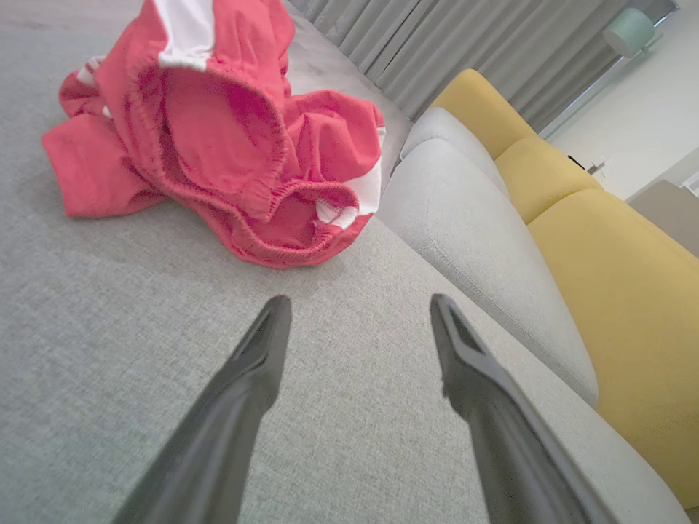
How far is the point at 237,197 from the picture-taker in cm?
19.6

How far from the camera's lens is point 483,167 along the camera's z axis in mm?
1712

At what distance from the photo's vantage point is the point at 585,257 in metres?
1.137

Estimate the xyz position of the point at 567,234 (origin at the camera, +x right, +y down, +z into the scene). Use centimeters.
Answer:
(81.7, -10.2, 130.4)

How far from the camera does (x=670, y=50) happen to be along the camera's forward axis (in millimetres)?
2282

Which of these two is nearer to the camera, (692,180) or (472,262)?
(472,262)

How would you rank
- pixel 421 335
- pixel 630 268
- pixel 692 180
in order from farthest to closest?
pixel 692 180 → pixel 630 268 → pixel 421 335

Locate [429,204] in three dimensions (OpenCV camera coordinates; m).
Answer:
(0.173, -0.124, 0.770)

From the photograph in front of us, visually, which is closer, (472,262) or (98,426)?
(98,426)

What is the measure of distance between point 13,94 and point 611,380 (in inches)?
40.83

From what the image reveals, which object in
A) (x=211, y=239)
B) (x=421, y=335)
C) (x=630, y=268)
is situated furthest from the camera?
(x=630, y=268)

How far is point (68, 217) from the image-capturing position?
6.79 inches

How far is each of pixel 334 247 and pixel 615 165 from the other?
2.299m

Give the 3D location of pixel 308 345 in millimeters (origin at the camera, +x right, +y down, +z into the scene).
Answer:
(-24, 50, 212)

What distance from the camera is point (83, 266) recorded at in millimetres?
162

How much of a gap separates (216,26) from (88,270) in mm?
135

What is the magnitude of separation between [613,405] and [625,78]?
2886 mm

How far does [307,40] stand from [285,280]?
2.899 meters

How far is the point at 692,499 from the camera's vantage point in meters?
0.693

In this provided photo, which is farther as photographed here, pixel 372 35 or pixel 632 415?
pixel 372 35

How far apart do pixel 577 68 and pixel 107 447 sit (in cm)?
390.6

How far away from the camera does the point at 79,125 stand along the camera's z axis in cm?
17.3

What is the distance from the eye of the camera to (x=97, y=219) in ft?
0.595
